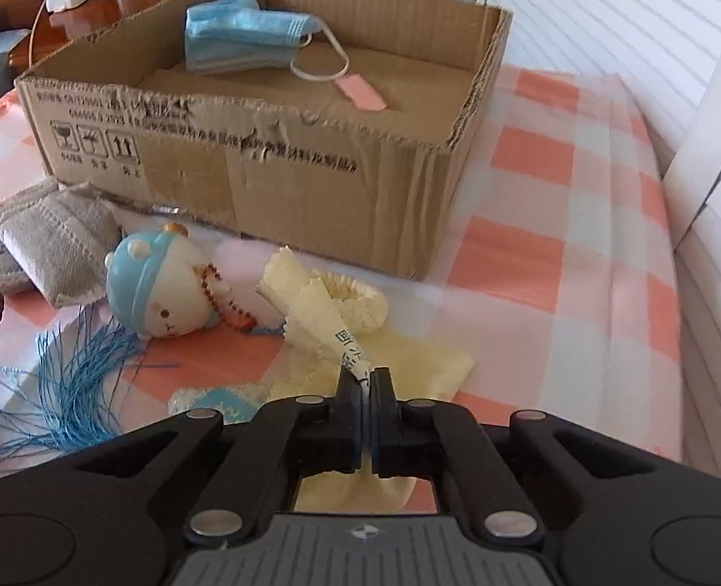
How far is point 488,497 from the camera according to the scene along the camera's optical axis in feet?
0.208

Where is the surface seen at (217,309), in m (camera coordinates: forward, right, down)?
(0.199, -0.058, 0.007)

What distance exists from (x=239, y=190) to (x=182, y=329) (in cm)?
7.2

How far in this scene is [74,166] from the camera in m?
0.255

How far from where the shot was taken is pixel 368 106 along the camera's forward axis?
309 mm

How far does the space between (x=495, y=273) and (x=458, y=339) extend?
47mm

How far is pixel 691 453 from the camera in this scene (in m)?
0.299

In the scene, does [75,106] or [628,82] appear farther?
[628,82]

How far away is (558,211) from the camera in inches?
11.10

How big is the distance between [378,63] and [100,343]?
0.986 feet

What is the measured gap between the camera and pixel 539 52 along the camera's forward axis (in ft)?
2.136

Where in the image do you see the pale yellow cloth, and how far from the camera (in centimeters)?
(328, 320), 15.7 centimeters

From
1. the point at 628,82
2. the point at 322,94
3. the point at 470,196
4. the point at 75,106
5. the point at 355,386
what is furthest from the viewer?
the point at 628,82

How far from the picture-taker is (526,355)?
0.214 m

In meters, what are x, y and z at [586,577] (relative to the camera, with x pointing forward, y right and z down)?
(0.045, 0.025, 0.032)

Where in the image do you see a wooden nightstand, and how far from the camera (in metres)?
[100,5], 0.671 metres

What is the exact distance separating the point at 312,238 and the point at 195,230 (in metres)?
0.069

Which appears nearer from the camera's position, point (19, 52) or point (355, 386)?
point (355, 386)

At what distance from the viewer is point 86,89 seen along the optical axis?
0.207 m
